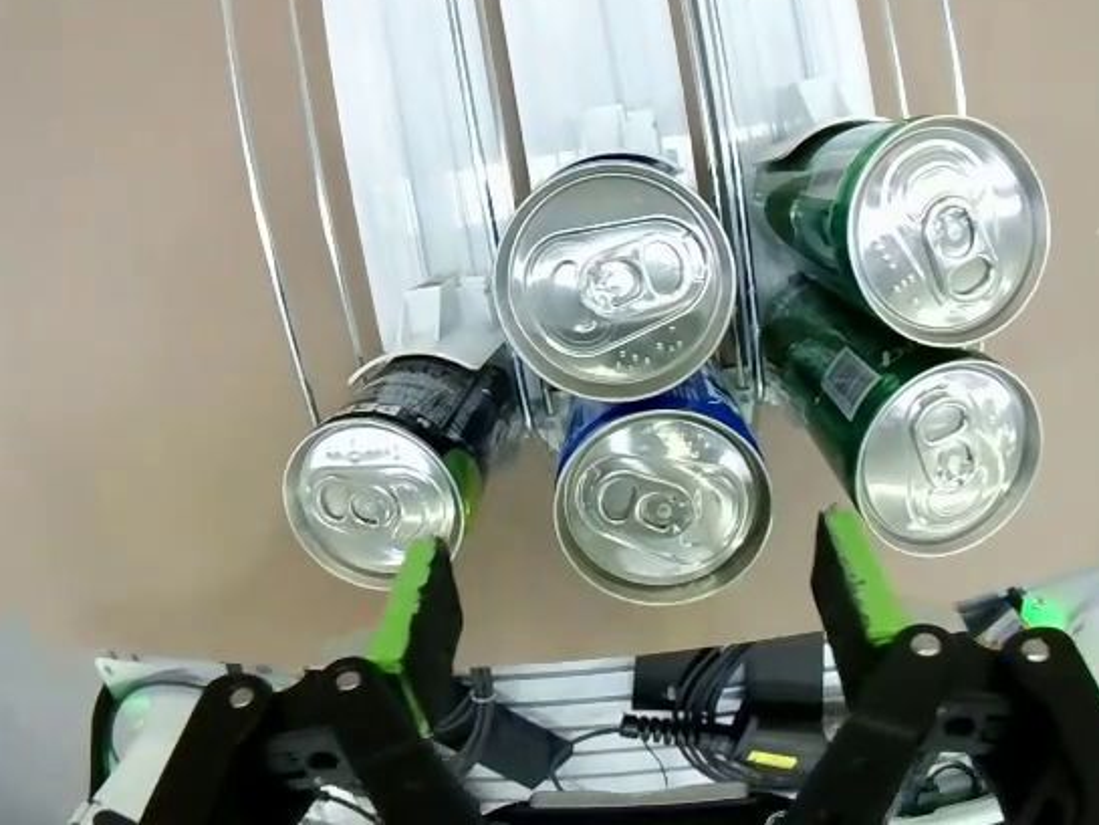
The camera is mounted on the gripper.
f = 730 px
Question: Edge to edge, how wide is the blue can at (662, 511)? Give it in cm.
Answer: Roughly 5.0 centimetres

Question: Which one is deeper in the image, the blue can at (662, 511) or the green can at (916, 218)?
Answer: The blue can

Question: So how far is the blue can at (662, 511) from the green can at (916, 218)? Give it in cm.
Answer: Roughly 8.6 centimetres

